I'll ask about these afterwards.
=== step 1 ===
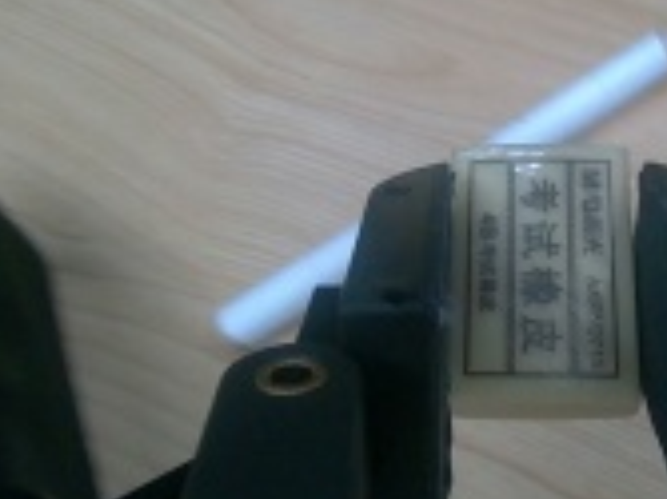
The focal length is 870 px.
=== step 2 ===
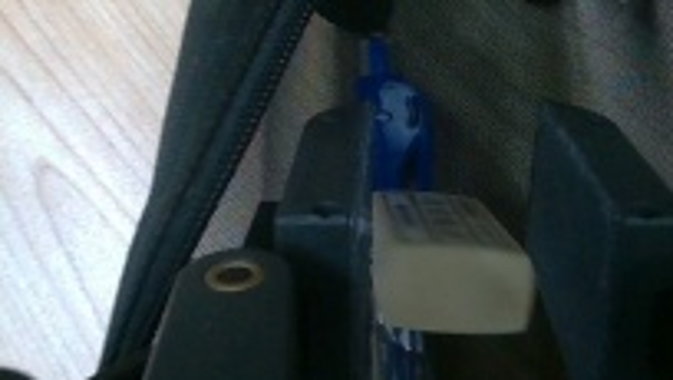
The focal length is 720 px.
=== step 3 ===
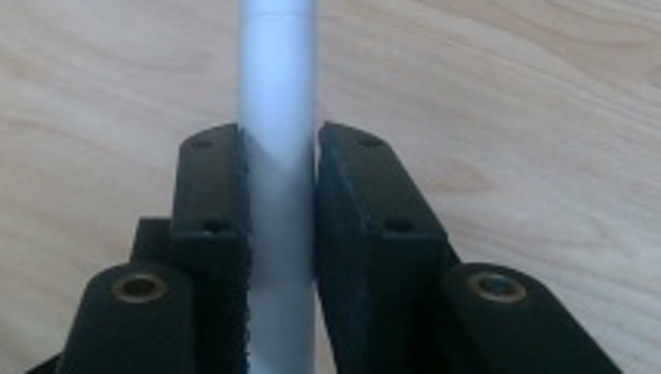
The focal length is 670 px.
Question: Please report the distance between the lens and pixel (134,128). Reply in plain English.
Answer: Looks like 20.0 centimetres.

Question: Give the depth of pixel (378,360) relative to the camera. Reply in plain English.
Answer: The camera is 8.0 centimetres from pixel (378,360).

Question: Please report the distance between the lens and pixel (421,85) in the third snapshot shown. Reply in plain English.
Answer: About 21.3 centimetres.

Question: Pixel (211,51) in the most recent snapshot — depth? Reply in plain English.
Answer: Estimated at 21.2 centimetres.

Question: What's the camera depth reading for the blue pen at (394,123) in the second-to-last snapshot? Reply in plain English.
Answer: Approximately 13.8 centimetres.

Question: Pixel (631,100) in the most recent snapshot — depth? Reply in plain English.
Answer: 21.7 centimetres from the camera.

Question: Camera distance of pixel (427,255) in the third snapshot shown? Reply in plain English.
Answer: Maybe 7.8 centimetres.

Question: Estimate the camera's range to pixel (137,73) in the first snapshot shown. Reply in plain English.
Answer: Maybe 28.2 centimetres.

